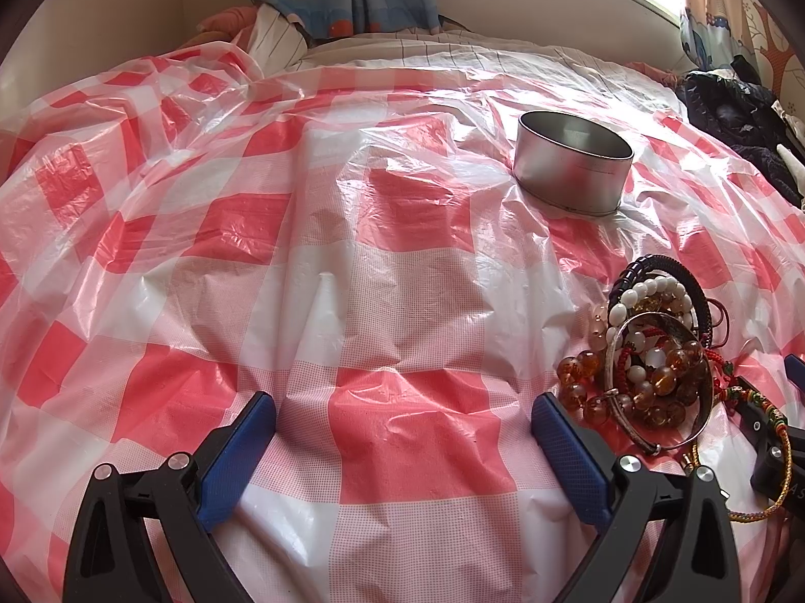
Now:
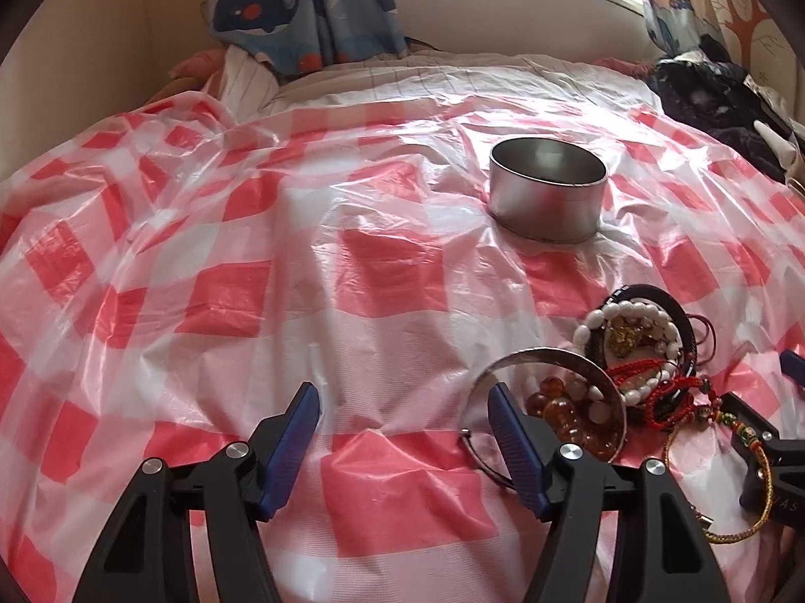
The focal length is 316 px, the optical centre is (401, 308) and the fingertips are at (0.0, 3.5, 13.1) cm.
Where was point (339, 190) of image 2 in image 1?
[368, 133]
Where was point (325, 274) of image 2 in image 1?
[348, 207]
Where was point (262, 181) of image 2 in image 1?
[287, 124]
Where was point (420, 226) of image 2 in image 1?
[447, 175]
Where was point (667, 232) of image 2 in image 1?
[686, 221]
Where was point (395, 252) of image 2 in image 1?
[422, 193]
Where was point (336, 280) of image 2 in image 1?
[359, 213]
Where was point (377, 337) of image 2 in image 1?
[398, 271]
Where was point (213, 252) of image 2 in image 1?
[230, 183]
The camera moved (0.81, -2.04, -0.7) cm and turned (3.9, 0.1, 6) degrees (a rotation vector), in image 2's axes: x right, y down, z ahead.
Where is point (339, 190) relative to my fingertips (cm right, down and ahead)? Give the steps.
Match in image 1: (368, 133)
Lens distortion: too large to triangulate
Estimated depth ≈ 20.1 cm
Right of the camera ≈ -4.2 cm
Down from the camera ≈ -8.1 cm
From the fingertips = (right, down, depth) − fingertips = (-4.2, -8.1, 20.1) − (0.0, 3.5, 13.1) = (-4.2, -11.6, 7.0) cm
If I closed now, would that point be between the fingertips? no
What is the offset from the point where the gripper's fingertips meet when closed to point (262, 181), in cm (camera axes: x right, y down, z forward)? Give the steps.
Match in image 1: (287, 124)
Lens distortion: too large to triangulate
Estimated depth ≈ 24.0 cm
Right of the camera ≈ -12.1 cm
Down from the camera ≈ -11.1 cm
From the fingertips = (right, down, depth) − fingertips = (-12.1, -11.1, 24.0) − (0.0, 3.5, 13.1) = (-12.1, -14.6, 10.9) cm
If I closed now, would that point be between the fingertips? no
